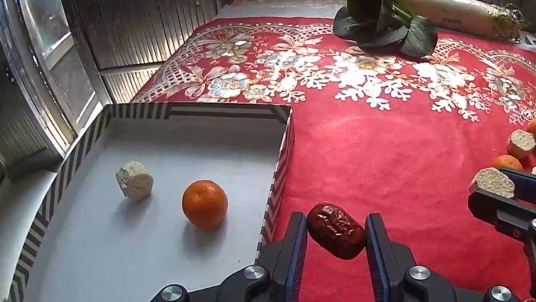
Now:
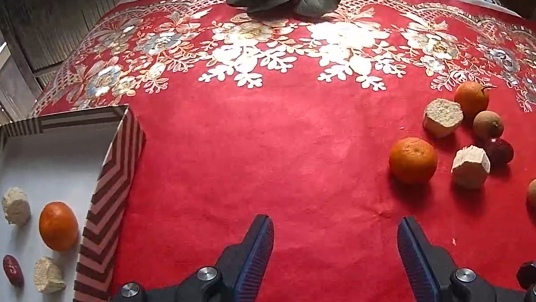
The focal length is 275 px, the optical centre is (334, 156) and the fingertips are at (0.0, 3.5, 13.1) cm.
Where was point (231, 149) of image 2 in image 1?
[375, 156]
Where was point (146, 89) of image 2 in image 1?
[283, 98]
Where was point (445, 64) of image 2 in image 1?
[517, 104]
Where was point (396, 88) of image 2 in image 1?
[486, 120]
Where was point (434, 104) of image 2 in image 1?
[515, 134]
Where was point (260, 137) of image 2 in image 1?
[397, 149]
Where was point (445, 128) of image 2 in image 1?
[524, 151]
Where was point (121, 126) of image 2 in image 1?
[289, 123]
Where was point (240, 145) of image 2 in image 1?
[383, 154]
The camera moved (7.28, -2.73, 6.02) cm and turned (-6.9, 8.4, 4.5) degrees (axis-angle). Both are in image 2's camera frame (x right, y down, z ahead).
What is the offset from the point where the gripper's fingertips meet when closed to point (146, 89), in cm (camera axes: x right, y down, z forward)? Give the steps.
Same point in image 1: (283, 98)
Lens distortion: too large to triangulate
Estimated depth ≈ 20.7 cm
Right of the camera ≈ -17.5 cm
Down from the camera ≈ -6.3 cm
From the fingertips = (right, down, depth) - fingertips = (-17.5, -6.3, 20.7) - (0.0, 3.5, 13.1) = (-17.5, -9.8, 7.6) cm
Between the fingers? no
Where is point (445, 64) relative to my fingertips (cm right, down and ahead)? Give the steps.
Same point in image 1: (517, 104)
Lens distortion: too large to triangulate
Estimated depth ≈ 27.3 cm
Right of the camera ≈ 12.2 cm
Down from the camera ≈ -10.1 cm
From the fingertips = (right, down, depth) - fingertips = (12.2, -10.1, 27.3) - (0.0, 3.5, 13.1) = (12.2, -13.6, 14.2) cm
Between the fingers? no
